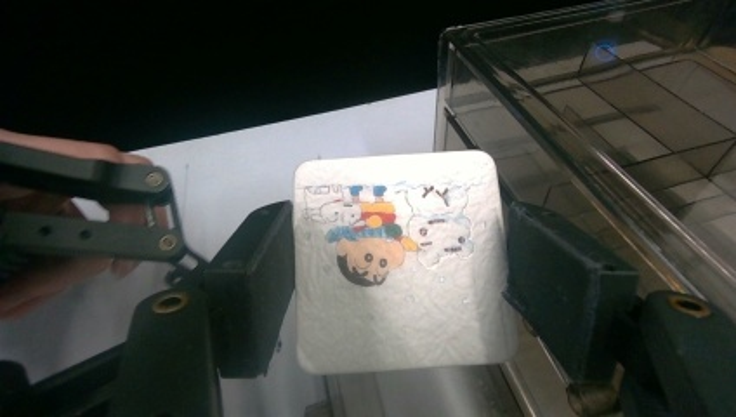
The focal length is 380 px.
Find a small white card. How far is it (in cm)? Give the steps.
Position in the image: (400, 238)
Edges: (394, 155), (408, 366)
Apparent size = √((408 − 394)² + (366 − 155)²) = 211 px
True size ≈ 4.9 cm
Distance from the camera = focal length × true size ÷ apparent size = 380 × 4.9 ÷ 211 = 8.8 cm
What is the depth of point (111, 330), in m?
0.19
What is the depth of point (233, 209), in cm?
23.9
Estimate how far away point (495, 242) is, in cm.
8.9
